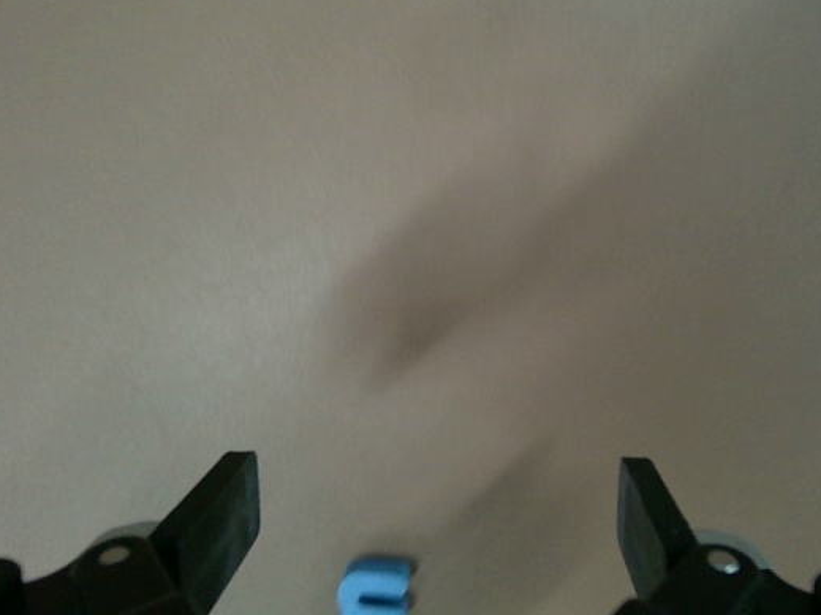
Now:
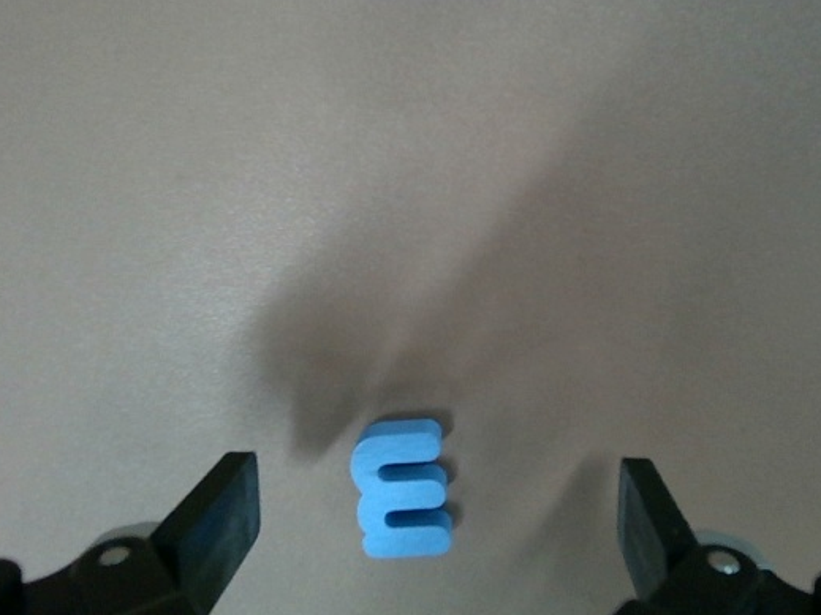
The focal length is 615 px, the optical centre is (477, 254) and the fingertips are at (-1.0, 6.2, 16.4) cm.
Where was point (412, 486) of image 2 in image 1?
[380, 613]
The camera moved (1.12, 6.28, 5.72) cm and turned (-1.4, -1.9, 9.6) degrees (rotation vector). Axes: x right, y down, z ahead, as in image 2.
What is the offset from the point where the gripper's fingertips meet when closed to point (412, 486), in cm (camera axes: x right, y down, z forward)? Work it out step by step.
In image 1: (380, 613)
Lens distortion: small
Without the rotation = (380, 613) rotated by (1.4, 1.9, -9.6) degrees = (461, 601)
Shift in y = 601 − 486 = 115 px
Pixels from centre = 601 − 254 = 347 px
Depth = (focal length × move down − pixels from centre × move ahead) ÷ shift = (615 × 6.28 − 347 × 5.72) ÷ 115 = (3862.2 − 1984.84) ÷ 115 = 1877.36 ÷ 115 = 16.3 cm
Right of the camera = (x − centre x) × depth ÷ focal length = (412 − 477) × 16.3 ÷ 615 = -1.7 cm
Down from the camera = (y − centre y) × depth ÷ focal length = (486 − 254) × 16.3 ÷ 615 = 6.1 cm
From the fingertips = (right, down, depth) − fingertips = (-1.7, 6.1, 16.3) − (-1.0, 6.2, 16.4) = (-0.7, -0.1, -0.1) cm
Would the fingertips close on that exact spot? yes
